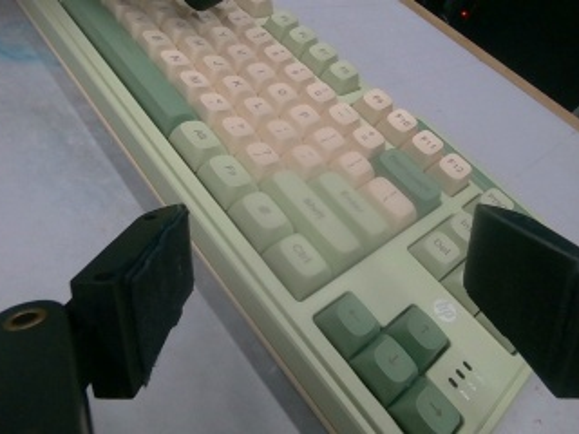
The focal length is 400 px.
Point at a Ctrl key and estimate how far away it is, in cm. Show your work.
Pixel: (294, 259)
Endpoints: (280, 241), (317, 288)
Size in pixels = √((317 - 280)² + (288 - 241)²) = 60 px
True size ≈ 2.2 cm
Depth = focal length · true size / size in pixels = 400 · 2.2 / 60 = 14.7 cm
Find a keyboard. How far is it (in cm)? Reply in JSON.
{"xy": [332, 194], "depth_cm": 17.0}
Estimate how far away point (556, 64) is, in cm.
144.8
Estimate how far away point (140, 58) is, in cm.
19.3
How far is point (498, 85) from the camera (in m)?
0.387
